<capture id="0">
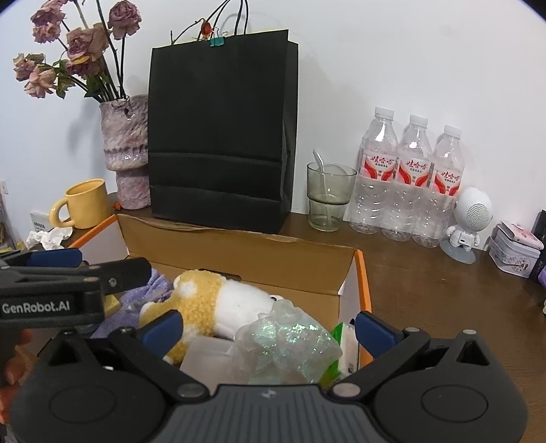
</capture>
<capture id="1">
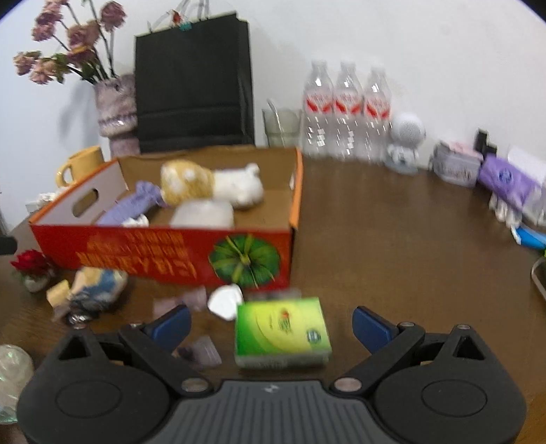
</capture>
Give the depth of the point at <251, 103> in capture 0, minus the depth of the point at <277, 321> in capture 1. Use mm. 182
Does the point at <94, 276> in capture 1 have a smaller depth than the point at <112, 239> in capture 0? yes
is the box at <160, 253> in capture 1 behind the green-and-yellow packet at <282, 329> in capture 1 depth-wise yes
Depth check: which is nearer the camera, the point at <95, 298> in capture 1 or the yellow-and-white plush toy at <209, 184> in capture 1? point at <95, 298> in capture 1
